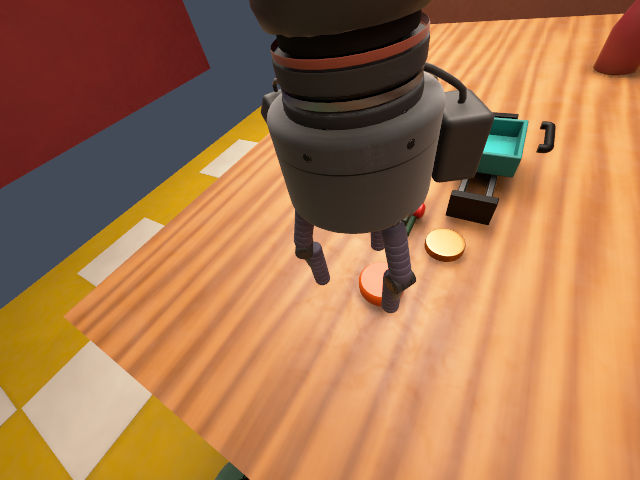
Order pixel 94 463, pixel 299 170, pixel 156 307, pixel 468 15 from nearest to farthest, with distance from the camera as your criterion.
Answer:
pixel 299 170 < pixel 156 307 < pixel 94 463 < pixel 468 15

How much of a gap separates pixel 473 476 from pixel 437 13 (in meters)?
3.23

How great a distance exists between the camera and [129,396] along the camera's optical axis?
1291 millimetres

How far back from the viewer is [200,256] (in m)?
0.52

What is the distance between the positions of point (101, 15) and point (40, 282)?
3.38m

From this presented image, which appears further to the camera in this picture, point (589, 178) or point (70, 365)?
point (70, 365)

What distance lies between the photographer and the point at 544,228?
44.0 cm

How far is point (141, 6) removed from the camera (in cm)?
359.6

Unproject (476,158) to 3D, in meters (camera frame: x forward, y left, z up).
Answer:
(0.136, -0.078, 0.041)

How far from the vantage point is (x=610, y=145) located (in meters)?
0.54

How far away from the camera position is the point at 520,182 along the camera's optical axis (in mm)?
514

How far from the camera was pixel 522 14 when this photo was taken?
85.39 inches

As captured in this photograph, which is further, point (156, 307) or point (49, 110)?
point (49, 110)

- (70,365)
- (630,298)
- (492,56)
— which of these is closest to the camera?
(630,298)

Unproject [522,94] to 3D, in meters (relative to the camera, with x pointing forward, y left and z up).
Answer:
(0.716, -0.534, 0.384)

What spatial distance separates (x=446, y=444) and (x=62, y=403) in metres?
1.82

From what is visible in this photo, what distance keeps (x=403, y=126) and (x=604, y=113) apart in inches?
32.47

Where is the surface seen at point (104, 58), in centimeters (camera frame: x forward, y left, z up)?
(342.0, 271.4, 228.6)

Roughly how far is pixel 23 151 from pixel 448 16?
4.61 metres

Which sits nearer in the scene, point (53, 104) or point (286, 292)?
point (286, 292)

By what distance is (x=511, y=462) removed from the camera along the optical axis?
10.67 inches

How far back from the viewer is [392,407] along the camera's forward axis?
0.32 metres

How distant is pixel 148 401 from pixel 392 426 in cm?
141.5
